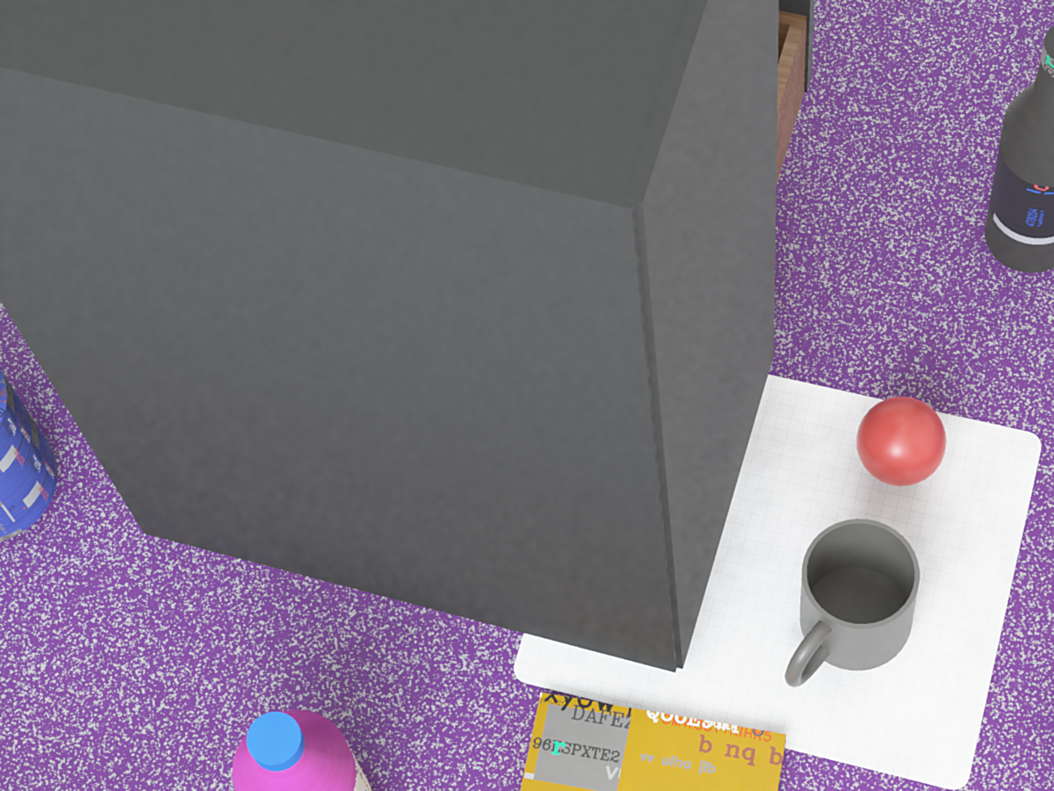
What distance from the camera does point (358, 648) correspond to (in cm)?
154.8

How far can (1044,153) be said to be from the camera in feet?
4.876

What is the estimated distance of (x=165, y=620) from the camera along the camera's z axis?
1.567m

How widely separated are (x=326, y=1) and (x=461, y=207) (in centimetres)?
10.7

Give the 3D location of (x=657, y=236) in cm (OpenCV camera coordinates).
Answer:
(5.6, -6.8, 104.2)

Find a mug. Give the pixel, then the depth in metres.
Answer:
(855, 591), 1.530 metres

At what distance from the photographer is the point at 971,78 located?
168.4cm

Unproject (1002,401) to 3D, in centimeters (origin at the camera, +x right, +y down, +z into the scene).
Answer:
(30.8, 0.4, 158.1)

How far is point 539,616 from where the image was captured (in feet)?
4.925

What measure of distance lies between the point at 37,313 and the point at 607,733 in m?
0.448

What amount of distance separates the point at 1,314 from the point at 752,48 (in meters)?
0.686

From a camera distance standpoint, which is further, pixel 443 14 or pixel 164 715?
pixel 164 715

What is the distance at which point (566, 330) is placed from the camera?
3.644 feet

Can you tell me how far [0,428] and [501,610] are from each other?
327mm

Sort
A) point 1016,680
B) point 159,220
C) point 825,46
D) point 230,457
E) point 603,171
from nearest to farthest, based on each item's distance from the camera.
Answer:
point 603,171
point 159,220
point 230,457
point 1016,680
point 825,46

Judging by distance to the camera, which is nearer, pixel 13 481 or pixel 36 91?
pixel 36 91

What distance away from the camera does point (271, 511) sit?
4.829 ft

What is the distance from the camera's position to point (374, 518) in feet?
4.686
